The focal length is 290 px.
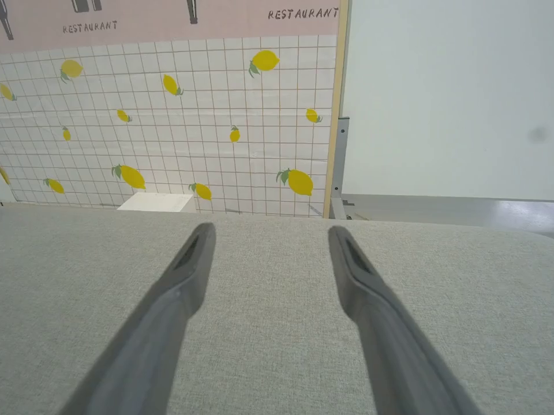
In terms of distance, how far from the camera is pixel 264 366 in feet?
0.718

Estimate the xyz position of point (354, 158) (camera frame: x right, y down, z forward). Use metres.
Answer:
(0.273, -0.174, 1.022)

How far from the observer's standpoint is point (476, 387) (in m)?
0.216

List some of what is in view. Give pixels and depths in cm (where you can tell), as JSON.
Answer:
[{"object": "pink band", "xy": [152, 34]}, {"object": "word RESTAURANT", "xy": [303, 14], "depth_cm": 69.3}]

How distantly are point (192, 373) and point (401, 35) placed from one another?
0.972m

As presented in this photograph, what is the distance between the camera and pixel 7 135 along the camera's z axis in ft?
3.072

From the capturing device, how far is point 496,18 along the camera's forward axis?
783 millimetres

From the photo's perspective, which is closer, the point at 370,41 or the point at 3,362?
the point at 3,362

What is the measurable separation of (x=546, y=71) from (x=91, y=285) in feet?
4.002

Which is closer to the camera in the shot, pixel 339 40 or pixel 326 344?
pixel 326 344

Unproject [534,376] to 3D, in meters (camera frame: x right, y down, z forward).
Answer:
(0.204, 0.134, 0.227)

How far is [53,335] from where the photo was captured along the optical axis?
0.239 meters

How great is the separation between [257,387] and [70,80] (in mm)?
1013

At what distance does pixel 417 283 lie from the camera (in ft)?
1.003

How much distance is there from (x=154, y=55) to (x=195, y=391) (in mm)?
844

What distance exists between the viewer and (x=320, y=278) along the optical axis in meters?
0.305

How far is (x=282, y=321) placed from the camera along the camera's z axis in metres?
0.255

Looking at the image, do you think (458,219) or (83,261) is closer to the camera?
(83,261)
